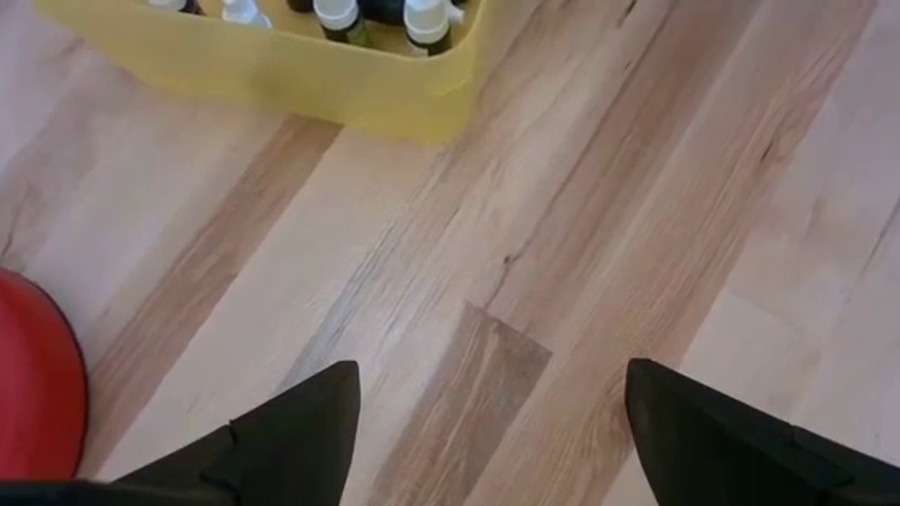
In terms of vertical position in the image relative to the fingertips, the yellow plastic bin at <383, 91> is further up.
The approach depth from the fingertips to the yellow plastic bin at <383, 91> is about 11 centimeters.
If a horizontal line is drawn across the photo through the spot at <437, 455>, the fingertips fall above it.
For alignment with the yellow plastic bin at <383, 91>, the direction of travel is left.
